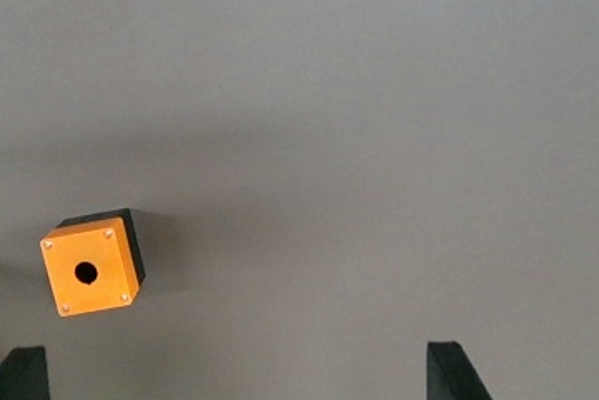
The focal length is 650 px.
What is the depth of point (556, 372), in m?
0.679
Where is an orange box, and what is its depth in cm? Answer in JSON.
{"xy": [94, 260], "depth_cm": 59.5}
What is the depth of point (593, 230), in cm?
65.1
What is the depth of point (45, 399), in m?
0.149
